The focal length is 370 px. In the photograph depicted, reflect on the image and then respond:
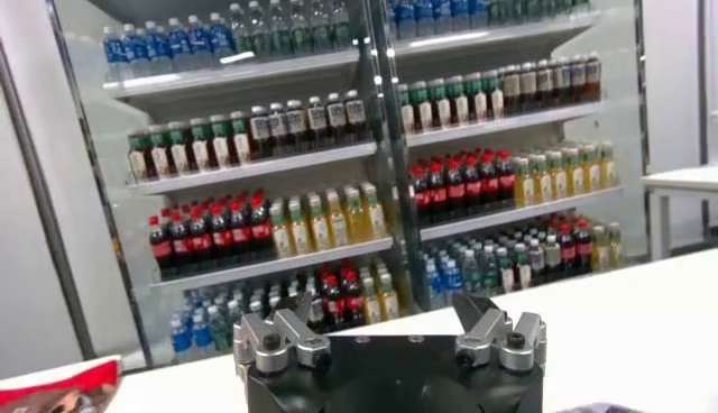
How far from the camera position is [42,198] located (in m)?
1.649

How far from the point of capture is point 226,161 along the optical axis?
1.287 m

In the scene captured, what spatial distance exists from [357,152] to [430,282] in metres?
0.576

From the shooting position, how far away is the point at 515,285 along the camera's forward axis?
4.918 ft

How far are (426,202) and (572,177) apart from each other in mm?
617

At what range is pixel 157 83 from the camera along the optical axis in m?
1.236

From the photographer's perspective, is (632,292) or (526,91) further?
(526,91)

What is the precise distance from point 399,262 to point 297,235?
0.387 meters

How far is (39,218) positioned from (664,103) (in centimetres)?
343.2

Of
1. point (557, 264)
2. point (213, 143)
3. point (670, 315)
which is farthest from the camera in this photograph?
point (557, 264)

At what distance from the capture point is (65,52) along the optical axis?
1.066 m

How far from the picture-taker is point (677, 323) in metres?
0.489

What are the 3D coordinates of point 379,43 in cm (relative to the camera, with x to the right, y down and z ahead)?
(6.0, -57.4, 126.5)

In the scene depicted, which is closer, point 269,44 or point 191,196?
point 269,44

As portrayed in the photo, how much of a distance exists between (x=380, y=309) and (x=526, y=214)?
2.240 ft

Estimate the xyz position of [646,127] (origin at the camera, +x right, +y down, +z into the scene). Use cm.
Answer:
(107.0, -31.0, 137.0)

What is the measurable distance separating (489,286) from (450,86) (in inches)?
31.61

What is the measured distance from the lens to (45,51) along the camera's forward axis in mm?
1609

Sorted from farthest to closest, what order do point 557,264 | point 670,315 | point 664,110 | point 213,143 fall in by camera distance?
1. point 664,110
2. point 557,264
3. point 213,143
4. point 670,315

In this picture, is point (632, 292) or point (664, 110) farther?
point (664, 110)

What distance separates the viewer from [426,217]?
4.699 ft

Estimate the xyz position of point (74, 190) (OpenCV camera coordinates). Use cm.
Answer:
(-133.7, -9.2, 169.3)

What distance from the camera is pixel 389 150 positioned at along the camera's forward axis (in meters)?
1.265
